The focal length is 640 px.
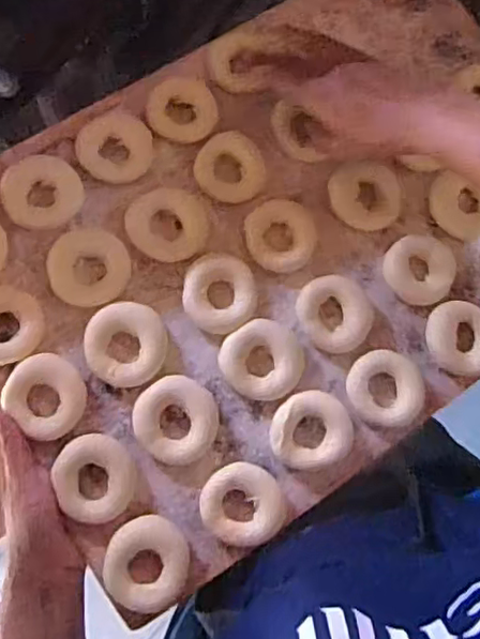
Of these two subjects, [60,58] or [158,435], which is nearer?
[158,435]

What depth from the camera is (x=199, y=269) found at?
58.9 cm

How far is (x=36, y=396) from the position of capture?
57.3 cm

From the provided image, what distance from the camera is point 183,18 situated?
1.096 m

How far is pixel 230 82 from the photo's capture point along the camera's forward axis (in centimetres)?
62.4

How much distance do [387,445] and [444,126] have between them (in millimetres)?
288

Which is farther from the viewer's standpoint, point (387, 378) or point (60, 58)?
point (60, 58)

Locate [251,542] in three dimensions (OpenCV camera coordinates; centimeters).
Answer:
(1.0, 18.6, 57.1)

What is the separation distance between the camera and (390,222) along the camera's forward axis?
0.628 meters

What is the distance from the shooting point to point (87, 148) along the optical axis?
23.58 inches

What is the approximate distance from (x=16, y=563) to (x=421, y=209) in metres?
0.479

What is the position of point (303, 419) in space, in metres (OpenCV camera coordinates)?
(0.058, 0.088, 0.597)

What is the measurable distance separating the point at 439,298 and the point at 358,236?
0.319ft

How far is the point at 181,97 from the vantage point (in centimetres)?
61.5

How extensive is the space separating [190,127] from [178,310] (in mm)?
180

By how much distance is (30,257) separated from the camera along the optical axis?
1.941ft

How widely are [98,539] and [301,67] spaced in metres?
0.459

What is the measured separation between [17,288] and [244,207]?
0.223 m

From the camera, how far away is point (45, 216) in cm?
59.9

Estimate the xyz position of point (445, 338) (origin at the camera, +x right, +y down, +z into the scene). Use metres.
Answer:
(0.191, 0.017, 0.606)
